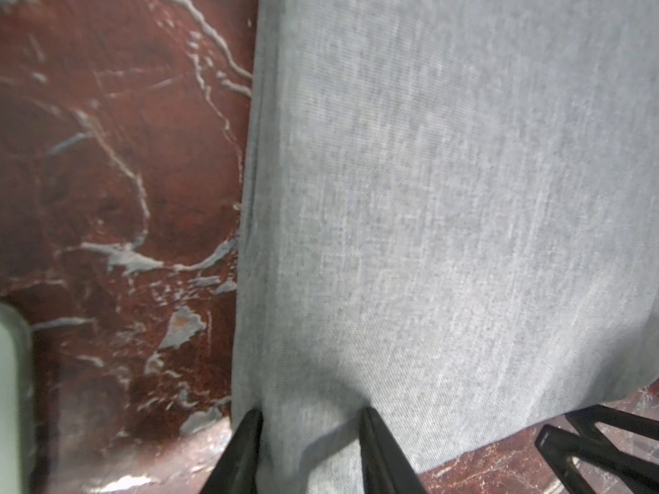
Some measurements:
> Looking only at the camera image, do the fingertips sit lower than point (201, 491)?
no
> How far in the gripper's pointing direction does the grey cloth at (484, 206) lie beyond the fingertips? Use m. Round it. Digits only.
0.02
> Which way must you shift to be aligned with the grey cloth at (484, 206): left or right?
right
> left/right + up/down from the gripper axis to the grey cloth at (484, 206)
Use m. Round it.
0.05 to the right / 0.06 up
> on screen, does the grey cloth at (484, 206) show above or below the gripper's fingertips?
above
